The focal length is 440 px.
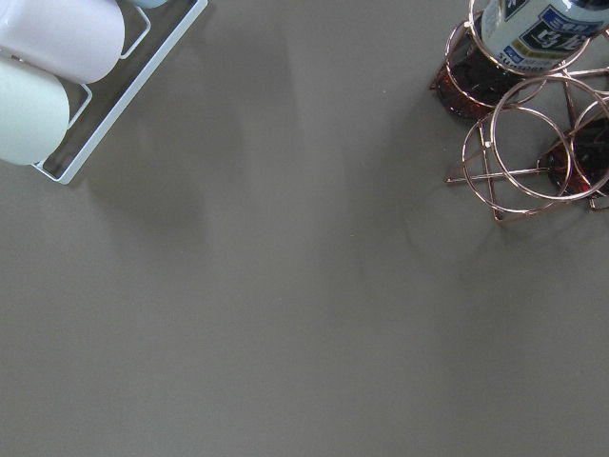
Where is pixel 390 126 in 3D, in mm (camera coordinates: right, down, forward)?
(81, -99, 420)

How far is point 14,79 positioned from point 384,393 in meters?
0.38

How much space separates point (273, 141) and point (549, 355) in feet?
1.04

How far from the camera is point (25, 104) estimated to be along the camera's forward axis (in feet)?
1.03

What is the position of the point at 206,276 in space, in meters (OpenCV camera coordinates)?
(-0.090, 0.042, 0.409)

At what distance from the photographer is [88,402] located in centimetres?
39.9

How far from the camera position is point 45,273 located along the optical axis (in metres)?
0.41

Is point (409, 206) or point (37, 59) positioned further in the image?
point (409, 206)

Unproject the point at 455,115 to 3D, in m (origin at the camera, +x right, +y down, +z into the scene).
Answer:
(0.142, -0.109, 0.419)

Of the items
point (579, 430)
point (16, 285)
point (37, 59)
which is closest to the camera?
point (37, 59)

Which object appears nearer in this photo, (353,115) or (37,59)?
(37,59)

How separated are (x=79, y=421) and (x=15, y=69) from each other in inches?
11.77

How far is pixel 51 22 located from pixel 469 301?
395mm

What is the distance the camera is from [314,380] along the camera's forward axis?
0.40m

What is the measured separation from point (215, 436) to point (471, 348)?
24.0 centimetres

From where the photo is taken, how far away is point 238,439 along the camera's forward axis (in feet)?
1.28

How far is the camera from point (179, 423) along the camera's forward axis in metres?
0.40

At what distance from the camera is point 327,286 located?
404mm

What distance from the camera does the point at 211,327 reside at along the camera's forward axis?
1.324 ft

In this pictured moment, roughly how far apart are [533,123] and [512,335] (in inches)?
7.80

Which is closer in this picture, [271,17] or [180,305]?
[180,305]

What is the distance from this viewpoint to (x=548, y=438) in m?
0.38

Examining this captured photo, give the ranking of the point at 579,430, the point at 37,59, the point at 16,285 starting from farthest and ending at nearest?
the point at 16,285
the point at 579,430
the point at 37,59
